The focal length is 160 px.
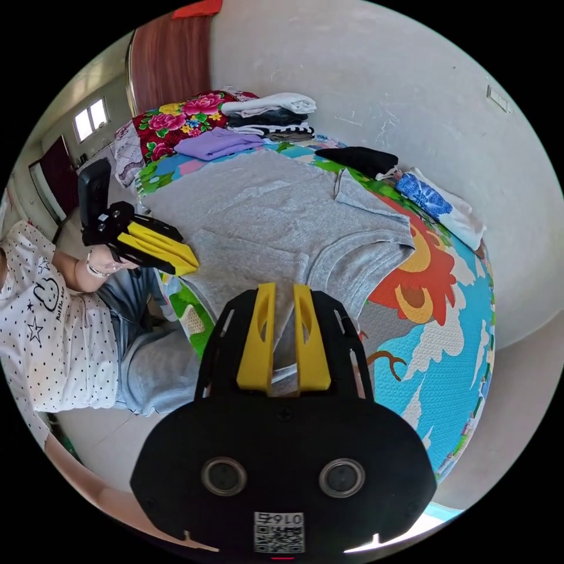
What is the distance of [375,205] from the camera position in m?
0.395

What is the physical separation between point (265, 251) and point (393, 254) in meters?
0.269

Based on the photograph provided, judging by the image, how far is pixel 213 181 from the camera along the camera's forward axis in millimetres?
451

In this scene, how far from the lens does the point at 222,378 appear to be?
6.0 cm

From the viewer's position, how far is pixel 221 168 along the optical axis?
0.516 m

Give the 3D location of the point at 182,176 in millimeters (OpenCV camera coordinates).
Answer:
(-401, -434, 497)

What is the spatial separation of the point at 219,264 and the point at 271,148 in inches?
30.11

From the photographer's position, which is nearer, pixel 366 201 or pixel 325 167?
pixel 366 201

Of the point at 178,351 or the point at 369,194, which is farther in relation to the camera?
the point at 369,194

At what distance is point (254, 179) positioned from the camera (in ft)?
1.507

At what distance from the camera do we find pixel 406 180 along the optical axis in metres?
0.464

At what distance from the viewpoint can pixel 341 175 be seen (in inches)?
18.16

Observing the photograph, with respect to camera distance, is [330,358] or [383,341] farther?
[383,341]

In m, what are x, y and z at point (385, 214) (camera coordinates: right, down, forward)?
(0.280, -0.195, 0.377)

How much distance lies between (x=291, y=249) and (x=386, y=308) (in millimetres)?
200

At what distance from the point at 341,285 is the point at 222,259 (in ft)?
0.688

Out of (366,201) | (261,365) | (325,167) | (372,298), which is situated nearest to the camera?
(261,365)

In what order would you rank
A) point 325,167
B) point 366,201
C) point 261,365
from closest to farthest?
point 261,365 < point 366,201 < point 325,167

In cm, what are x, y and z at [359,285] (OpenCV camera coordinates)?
(12.9, -0.2, 26.2)

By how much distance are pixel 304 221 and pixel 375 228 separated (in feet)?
0.574

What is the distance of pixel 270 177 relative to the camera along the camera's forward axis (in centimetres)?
47.2

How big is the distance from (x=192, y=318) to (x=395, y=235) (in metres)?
0.454

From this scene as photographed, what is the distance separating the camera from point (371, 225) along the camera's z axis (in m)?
0.352
